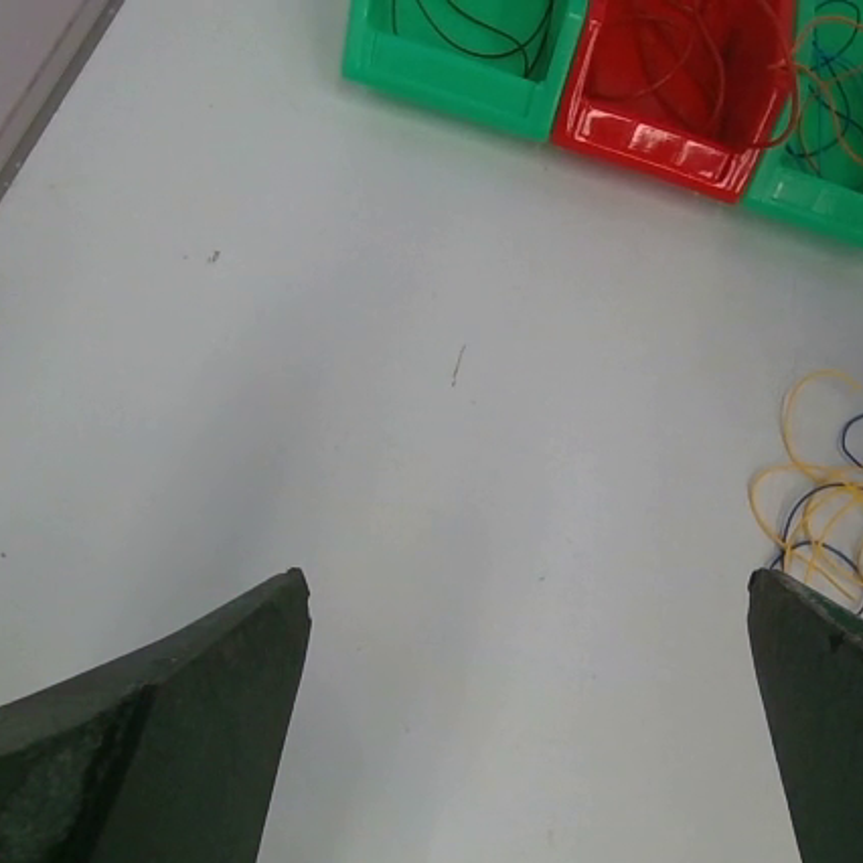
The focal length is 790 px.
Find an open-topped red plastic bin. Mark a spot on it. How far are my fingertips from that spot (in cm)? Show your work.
Where the fingertips would meet: at (525, 586), depth ≈ 14.9 cm
Open-topped red plastic bin: at (679, 86), depth ≈ 52.3 cm
Forward = object depth − fingertip depth = 52.3 − 14.9 = 37.4 cm
Right of the fingertips ≈ 9.8 cm
Down from the fingertips ≈ -28.8 cm
Straight-line distance = √(forward² + right² + down²) = √(37.4² + 9.8² + (-28.8)²) = 48.2 cm
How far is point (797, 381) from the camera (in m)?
0.483
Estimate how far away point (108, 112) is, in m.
0.420
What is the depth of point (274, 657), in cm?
12.8
